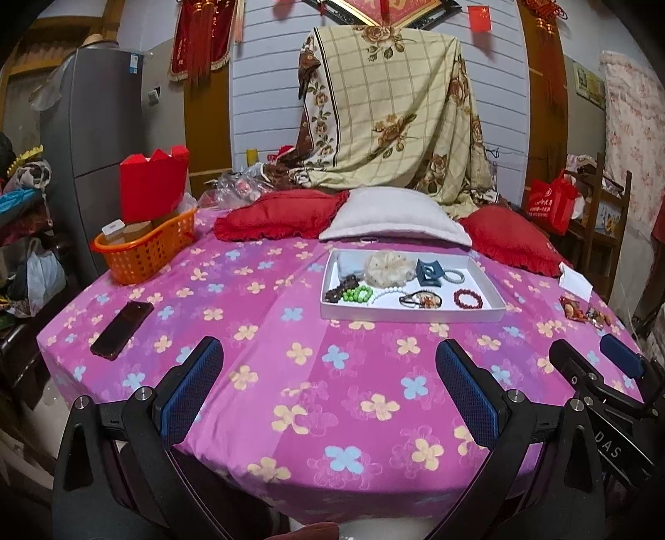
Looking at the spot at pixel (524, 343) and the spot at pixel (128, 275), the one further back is the spot at pixel (128, 275).
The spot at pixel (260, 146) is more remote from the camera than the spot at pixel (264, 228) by fifty-seven centimetres.
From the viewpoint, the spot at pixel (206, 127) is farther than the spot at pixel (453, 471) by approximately one hundred six centimetres.
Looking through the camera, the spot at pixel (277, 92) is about one hundred fifteen centimetres away.
